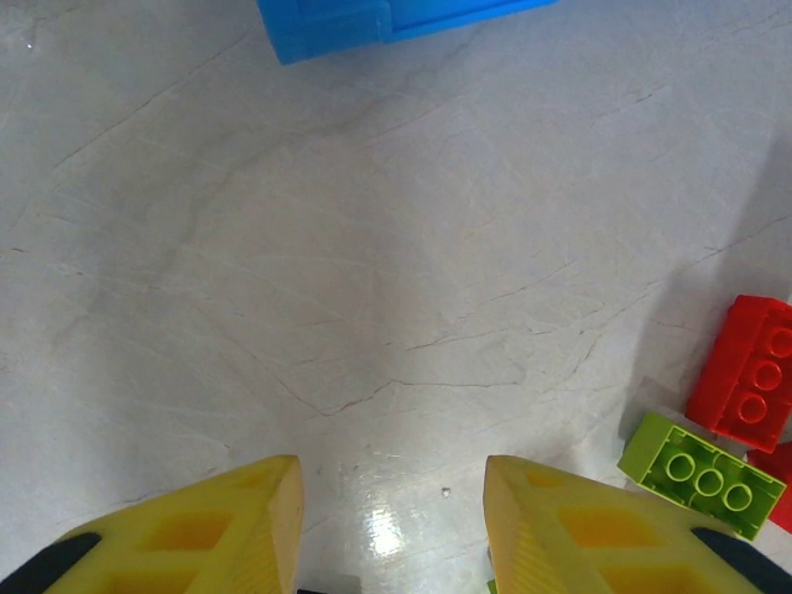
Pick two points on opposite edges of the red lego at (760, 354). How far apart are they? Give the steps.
Real size ≈ 6.4 cm
Endpoints: (725, 436), (784, 303)
Size in pixels = √((784 - 725)² + (436 - 303)²) = 145 px
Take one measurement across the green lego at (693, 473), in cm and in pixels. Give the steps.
Real size ≈ 6.7 cm
Endpoints: (630, 439), (767, 514)
Size in pixels = √((767 - 630)² + (514 - 439)²) = 156 px
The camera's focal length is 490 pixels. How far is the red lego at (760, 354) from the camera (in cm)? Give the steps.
Distance = focal length · real size / size in pixels = 490 · 6.4 / 145 = 21.6 cm
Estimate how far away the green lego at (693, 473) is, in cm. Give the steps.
Distance = focal length · real size / size in pixels = 490 · 6.7 / 156 = 21.0 cm
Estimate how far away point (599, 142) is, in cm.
22.1
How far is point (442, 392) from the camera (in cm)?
22.8
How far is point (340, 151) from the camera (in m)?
0.214
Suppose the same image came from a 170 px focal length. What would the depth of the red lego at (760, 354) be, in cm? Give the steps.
Distance = focal length · real size / size in pixels = 170 · 6.4 / 145 = 7.5 cm
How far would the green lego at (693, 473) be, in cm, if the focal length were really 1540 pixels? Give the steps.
Distance = focal length · real size / size in pixels = 1540 · 6.7 / 156 = 66.1 cm
